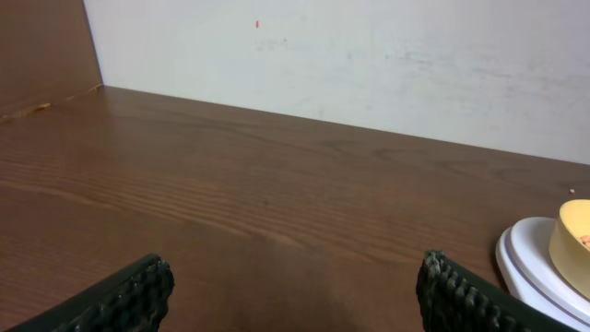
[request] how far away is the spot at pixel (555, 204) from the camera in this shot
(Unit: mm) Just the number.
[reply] 439
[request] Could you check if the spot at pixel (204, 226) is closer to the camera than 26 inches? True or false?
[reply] True.
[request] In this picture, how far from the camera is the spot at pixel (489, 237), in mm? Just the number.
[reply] 362
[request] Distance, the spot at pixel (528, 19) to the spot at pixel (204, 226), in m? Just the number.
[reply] 0.577
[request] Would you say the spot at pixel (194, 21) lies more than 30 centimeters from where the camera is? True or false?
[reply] True.
